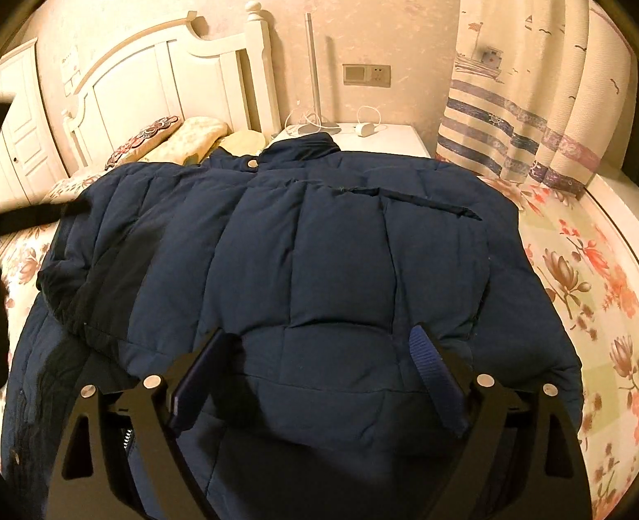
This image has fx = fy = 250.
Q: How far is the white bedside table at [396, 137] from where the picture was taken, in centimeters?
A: 73.9 cm
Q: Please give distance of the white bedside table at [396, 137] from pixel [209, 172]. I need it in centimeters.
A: 72.3 cm
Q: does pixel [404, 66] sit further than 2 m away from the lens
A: no
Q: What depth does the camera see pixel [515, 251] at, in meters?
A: 0.127 m
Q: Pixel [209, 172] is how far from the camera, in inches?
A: 7.7 in
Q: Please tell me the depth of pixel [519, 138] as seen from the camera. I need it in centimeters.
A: 36.7 cm
